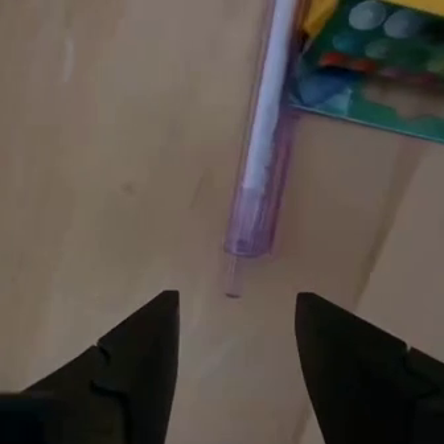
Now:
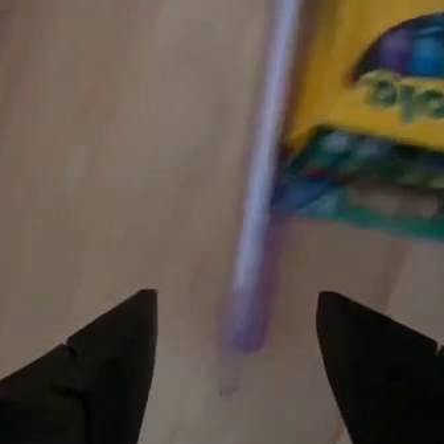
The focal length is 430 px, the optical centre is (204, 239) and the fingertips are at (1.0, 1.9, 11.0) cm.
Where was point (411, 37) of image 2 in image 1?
out of view
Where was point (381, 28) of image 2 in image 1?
out of view
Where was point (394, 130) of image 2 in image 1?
[428, 0]
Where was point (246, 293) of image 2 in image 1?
[256, 195]
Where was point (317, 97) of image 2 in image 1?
out of view
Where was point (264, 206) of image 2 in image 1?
[277, 101]
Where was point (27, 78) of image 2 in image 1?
out of view
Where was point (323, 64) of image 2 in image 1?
out of view
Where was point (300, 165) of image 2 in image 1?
[317, 54]
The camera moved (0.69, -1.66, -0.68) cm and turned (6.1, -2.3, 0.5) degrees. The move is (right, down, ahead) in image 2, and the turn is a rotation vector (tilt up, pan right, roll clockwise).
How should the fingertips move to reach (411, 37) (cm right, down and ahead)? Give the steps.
In image 1: out of view, so can't triangulate
Depth ~ 10.3 cm
Right of the camera = (x - centre x) * depth / focal length = (411 - 204) * 10.3 / 430 = 5.0 cm
Down from the camera = (y - centre y) * depth / focal length = (37 - 239) * 10.3 / 430 = -4.8 cm
Offset = (right, down, depth) - fingertips = (5.0, -4.8, 10.3) - (1.0, 1.9, 11.0) = (4.0, -6.7, -0.7) cm
Between the fingers? no
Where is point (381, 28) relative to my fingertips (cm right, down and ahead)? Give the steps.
In image 1: out of view, so can't triangulate
Depth ~ 10.3 cm
Right of the camera = (x - centre x) * depth / focal length = (381 - 204) * 10.3 / 430 = 4.2 cm
Down from the camera = (y - centre y) * depth / focal length = (28 - 239) * 10.3 / 430 = -5.1 cm
Offset = (right, down, depth) - fingertips = (4.2, -5.1, 10.3) - (1.0, 1.9, 11.0) = (3.2, -7.0, -0.7) cm
Between the fingers? no
